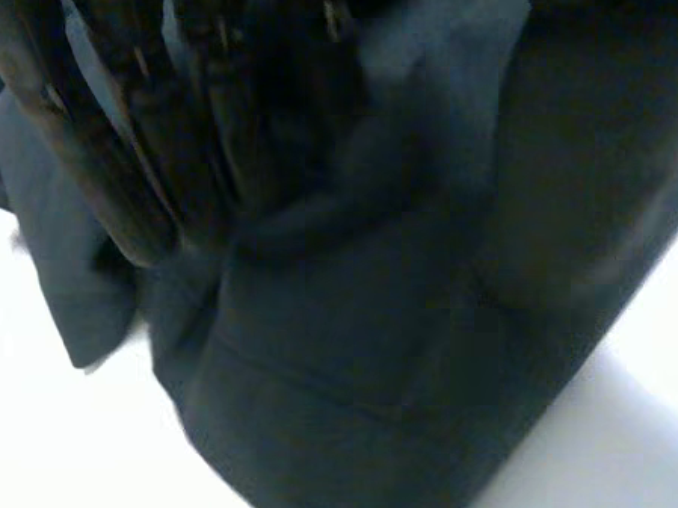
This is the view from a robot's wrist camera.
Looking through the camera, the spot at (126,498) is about 184 millimeters away.
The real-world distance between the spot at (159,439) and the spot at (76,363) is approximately 57 millimeters.
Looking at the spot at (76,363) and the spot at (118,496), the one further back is the spot at (76,363).
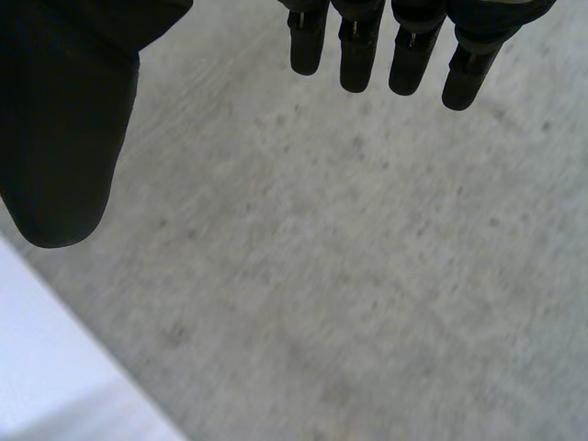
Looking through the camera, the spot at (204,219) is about 454 millimeters away.
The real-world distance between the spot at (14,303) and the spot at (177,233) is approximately 179 millimeters.
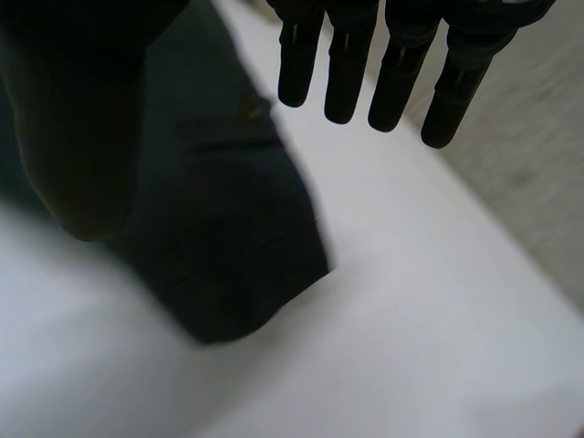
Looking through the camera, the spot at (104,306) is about 196 millimeters away.
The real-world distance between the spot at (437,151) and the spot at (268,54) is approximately 331 millimeters.
